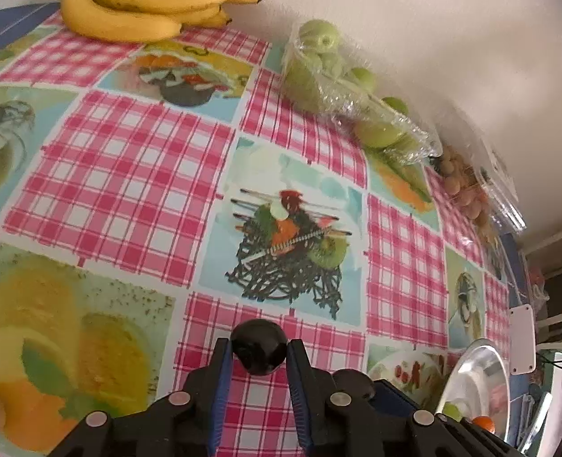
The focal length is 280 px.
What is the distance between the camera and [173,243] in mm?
143

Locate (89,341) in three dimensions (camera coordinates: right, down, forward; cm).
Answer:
(-9.2, 5.1, 10.1)

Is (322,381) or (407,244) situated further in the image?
(407,244)

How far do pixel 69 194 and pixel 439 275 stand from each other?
32.1 centimetres

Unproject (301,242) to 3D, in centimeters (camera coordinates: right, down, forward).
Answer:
(1.3, 0.9, 18.3)

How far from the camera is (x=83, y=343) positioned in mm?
99

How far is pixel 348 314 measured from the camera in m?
0.177

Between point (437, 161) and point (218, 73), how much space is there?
329 mm

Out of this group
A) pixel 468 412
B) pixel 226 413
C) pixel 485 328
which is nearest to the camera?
pixel 226 413

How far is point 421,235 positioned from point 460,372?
149mm

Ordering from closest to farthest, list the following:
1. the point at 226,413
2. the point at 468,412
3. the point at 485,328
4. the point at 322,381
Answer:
the point at 322,381 < the point at 226,413 < the point at 468,412 < the point at 485,328

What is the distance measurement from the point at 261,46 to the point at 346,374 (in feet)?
1.139

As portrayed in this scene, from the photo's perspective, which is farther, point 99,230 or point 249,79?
point 249,79

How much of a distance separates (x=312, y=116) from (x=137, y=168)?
173mm

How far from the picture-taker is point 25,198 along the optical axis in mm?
109

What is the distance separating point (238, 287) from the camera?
15.0cm

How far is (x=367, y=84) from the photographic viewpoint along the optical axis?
0.926ft

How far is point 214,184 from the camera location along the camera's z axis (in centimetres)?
17.1

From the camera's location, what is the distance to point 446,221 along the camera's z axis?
300 mm

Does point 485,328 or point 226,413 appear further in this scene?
point 485,328

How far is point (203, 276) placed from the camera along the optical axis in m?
0.144

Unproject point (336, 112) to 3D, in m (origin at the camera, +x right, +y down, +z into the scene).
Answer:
(0.051, -0.106, 0.233)

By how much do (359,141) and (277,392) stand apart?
0.241 meters
